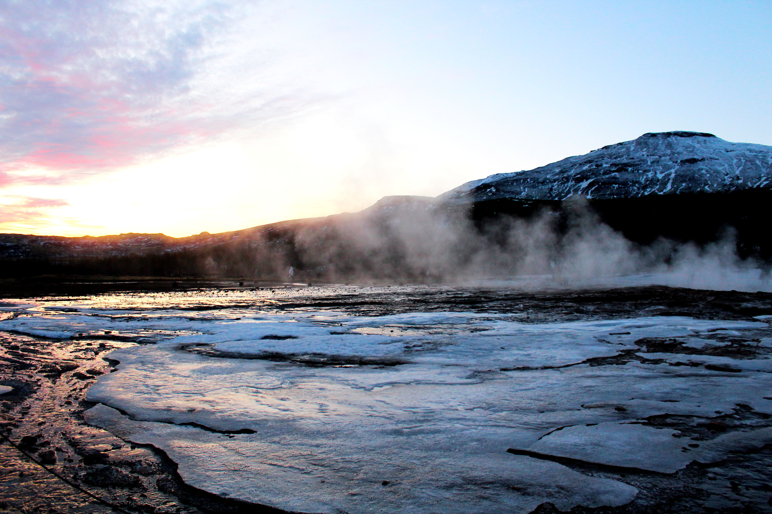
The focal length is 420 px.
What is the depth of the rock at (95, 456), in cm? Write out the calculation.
Edge pixels: (82, 457), (108, 454)
Actual size ≈ 19.3 cm
Size in pixels = √((108 − 82)² + (457 − 454)²) = 26 px
Distance from the camera = focal length × actual size / size in pixels = 420 × 19.3 / 26 = 311.8 cm
